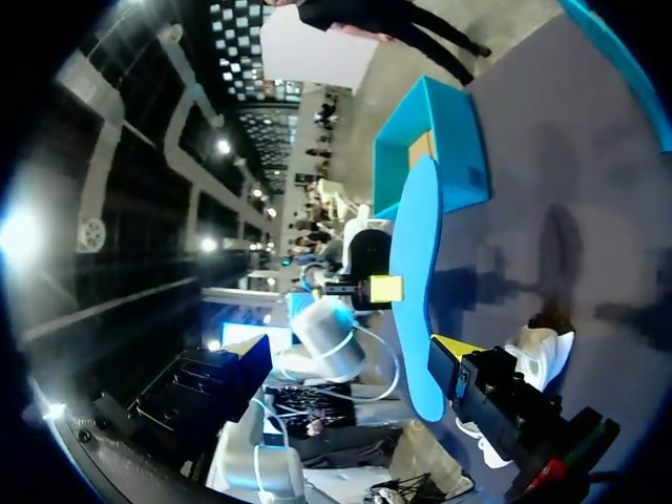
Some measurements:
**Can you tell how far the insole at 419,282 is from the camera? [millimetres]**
about 164 millimetres

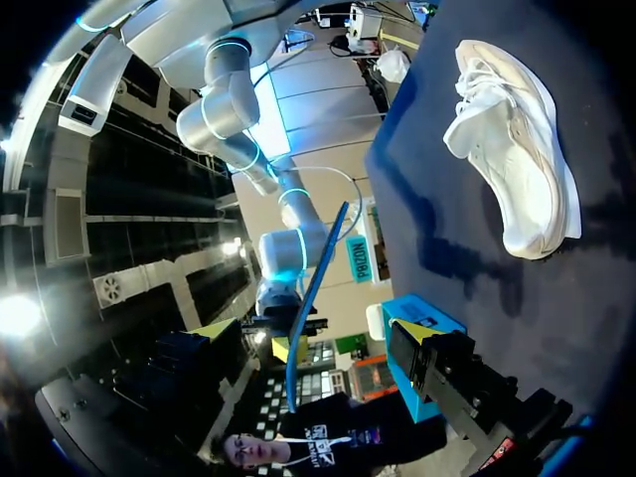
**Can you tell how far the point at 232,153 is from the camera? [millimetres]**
about 475 millimetres

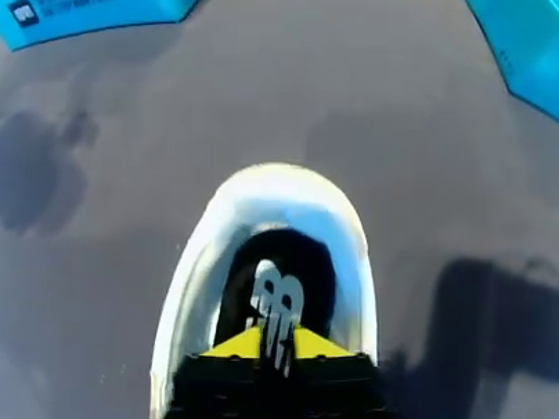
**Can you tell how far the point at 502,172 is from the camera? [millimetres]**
about 222 millimetres

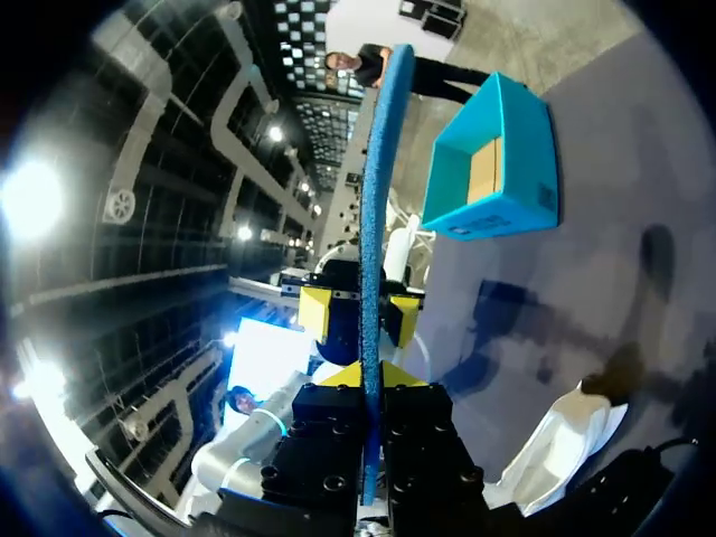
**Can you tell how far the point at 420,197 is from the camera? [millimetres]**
about 3767 millimetres

